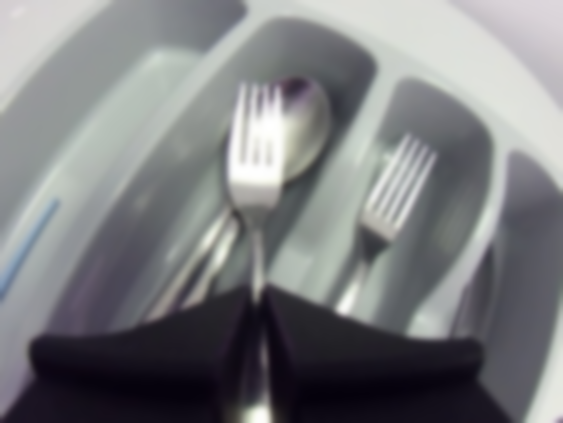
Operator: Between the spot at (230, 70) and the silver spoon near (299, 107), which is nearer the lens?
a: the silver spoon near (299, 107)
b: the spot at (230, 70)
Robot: b: the spot at (230, 70)
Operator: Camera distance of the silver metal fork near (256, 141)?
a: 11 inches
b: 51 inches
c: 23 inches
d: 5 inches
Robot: d: 5 inches
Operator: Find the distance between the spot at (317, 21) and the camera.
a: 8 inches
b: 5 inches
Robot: b: 5 inches
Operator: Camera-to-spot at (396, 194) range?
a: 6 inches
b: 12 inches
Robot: a: 6 inches
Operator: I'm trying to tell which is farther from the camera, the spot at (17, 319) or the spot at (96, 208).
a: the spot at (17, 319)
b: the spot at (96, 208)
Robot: a: the spot at (17, 319)
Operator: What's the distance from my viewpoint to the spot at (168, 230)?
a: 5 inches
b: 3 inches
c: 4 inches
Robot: a: 5 inches
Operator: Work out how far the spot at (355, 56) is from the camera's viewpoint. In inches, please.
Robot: 5 inches.
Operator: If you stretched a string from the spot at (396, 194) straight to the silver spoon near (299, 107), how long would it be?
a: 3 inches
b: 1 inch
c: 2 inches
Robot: a: 3 inches
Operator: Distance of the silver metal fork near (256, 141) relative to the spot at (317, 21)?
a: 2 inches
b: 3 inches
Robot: b: 3 inches
